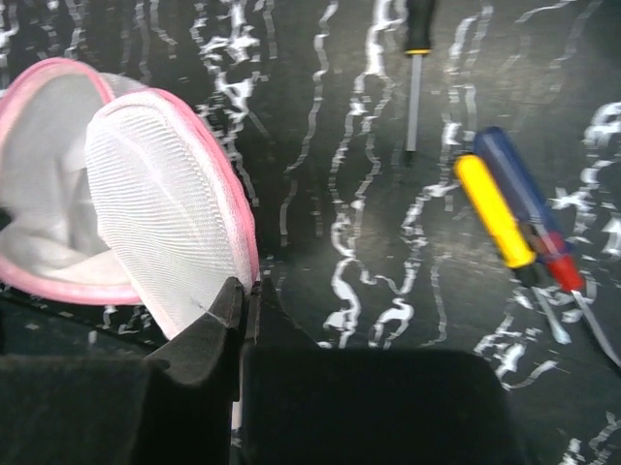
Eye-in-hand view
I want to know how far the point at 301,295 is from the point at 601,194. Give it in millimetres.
219 millimetres.
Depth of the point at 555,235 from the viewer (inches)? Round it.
11 inches.
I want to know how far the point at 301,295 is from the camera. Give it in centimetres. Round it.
35 centimetres.
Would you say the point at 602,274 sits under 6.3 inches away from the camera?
No.
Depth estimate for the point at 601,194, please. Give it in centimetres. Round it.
29 centimetres.
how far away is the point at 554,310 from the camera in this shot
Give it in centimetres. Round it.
31 centimetres.
